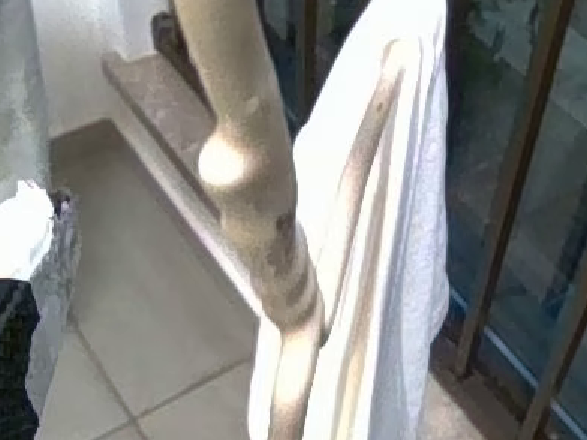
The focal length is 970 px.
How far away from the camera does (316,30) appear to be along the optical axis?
1226mm

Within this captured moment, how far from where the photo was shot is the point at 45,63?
167.4 cm

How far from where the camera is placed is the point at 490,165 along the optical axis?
1.02 metres

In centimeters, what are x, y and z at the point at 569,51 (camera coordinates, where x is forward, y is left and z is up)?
(83.5, -24.4, 14.8)

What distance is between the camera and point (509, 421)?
1.15 m

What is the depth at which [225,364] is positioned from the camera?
60.57 inches

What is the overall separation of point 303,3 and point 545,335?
506 mm

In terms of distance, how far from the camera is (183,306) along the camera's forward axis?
1.62 meters

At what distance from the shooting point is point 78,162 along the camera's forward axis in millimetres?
1838

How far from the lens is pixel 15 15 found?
100.7cm

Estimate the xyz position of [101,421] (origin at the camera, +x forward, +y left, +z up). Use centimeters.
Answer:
(151.0, 29.2, -31.1)

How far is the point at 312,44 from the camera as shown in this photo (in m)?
1.25

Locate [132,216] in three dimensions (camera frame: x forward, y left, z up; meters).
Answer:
(1.744, 0.279, 0.006)
